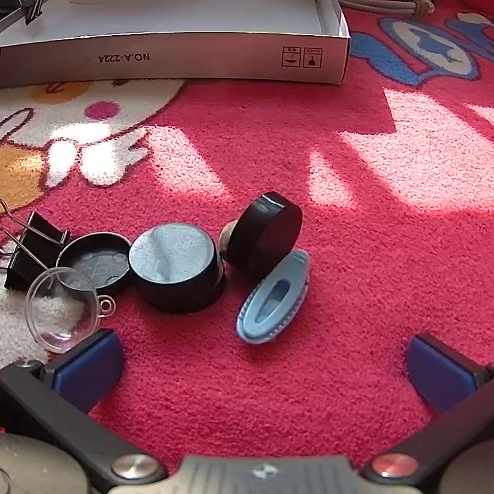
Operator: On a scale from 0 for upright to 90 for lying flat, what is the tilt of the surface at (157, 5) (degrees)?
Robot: 88°
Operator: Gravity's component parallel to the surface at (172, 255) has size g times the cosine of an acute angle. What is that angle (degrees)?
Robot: 87°
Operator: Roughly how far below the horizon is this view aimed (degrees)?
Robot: 48°
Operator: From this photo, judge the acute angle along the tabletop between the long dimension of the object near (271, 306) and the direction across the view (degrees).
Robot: 50°
